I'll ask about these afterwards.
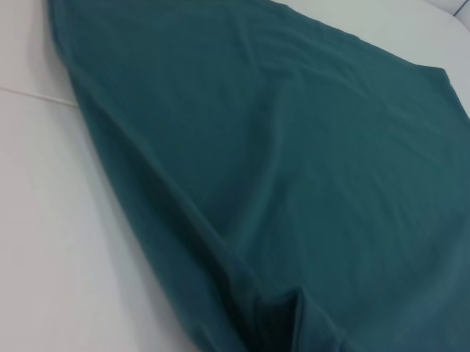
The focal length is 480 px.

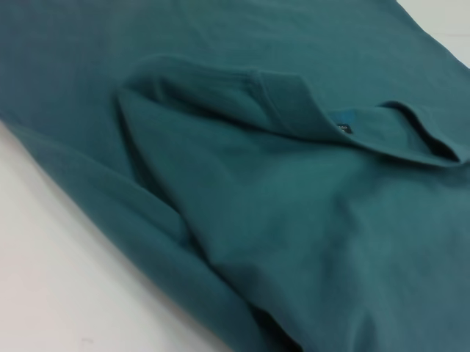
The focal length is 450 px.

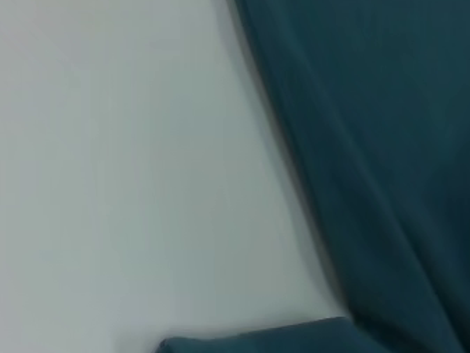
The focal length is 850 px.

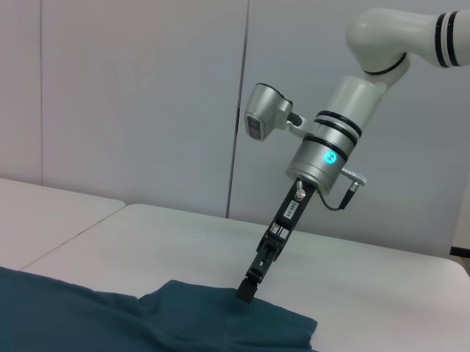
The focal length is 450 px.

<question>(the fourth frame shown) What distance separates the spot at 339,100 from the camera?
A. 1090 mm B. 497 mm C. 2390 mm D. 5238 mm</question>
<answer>B. 497 mm</answer>
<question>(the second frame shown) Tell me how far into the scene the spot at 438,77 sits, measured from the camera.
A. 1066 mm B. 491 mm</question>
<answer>B. 491 mm</answer>
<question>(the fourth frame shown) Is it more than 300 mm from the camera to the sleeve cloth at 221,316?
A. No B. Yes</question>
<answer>B. Yes</answer>
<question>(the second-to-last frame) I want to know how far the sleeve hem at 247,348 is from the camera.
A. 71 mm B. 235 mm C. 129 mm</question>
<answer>B. 235 mm</answer>
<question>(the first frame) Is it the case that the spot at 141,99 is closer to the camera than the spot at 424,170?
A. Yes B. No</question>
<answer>A. Yes</answer>
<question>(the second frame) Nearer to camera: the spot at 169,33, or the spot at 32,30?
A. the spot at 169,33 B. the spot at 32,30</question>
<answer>B. the spot at 32,30</answer>
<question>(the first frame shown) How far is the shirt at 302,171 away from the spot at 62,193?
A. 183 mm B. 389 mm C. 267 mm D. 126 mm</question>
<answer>A. 183 mm</answer>
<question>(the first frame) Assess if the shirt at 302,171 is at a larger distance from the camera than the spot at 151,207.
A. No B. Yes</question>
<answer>B. Yes</answer>
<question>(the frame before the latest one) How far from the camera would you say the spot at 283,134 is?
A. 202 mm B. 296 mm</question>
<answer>B. 296 mm</answer>
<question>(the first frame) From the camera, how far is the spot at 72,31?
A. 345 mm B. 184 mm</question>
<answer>A. 345 mm</answer>
